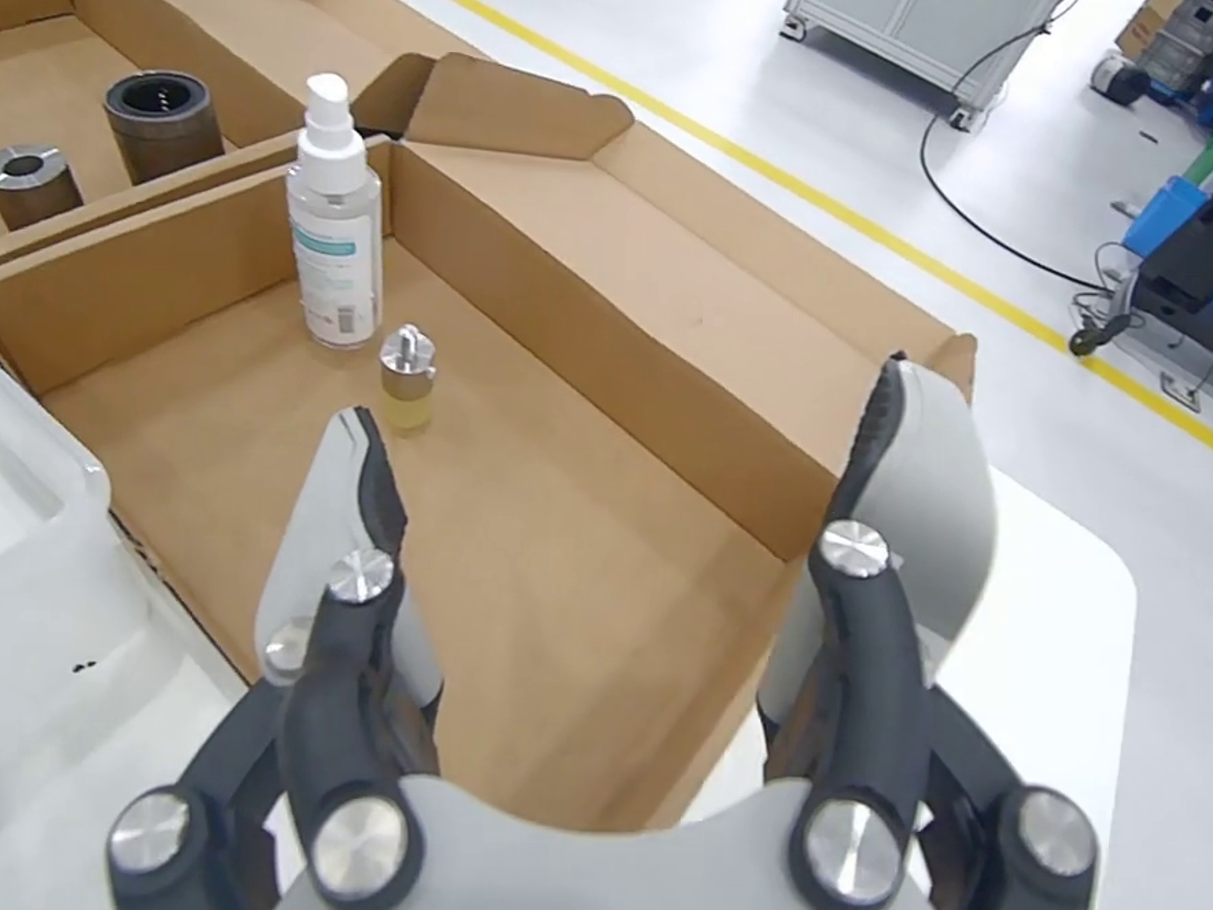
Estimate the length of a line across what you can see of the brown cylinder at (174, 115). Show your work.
Physical size ≈ 5.1 cm
Edges: (115, 136), (212, 102)
Size in pixels = √((212 − 115)² + (136 − 102)²) = 103 px
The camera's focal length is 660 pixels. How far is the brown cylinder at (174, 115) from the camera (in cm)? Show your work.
Distance = focal length × physical size / size in pixels = 660 × 5.1 / 103 = 32.7 cm
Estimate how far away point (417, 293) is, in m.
0.396
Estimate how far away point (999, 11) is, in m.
2.158
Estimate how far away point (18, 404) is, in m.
0.202
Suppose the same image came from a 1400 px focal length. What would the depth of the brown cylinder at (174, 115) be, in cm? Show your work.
Distance = focal length × physical size / size in pixels = 1400 × 5.1 / 103 = 69.3 cm
